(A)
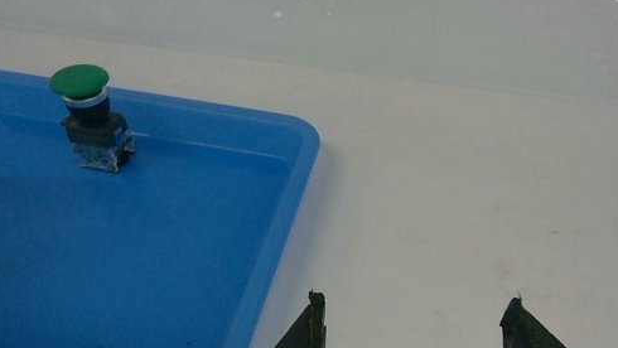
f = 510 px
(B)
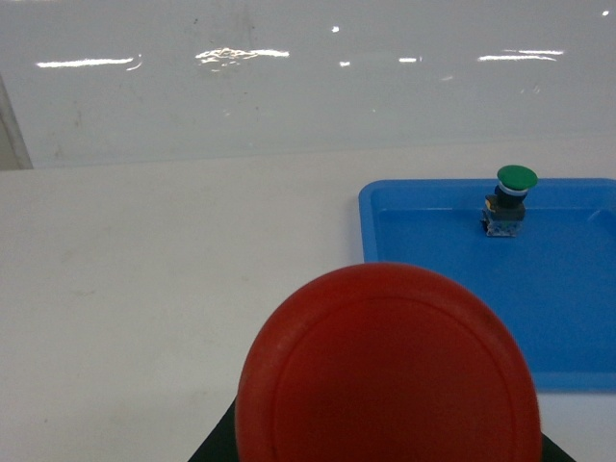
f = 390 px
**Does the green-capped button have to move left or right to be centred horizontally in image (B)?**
left

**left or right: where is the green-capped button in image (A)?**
left

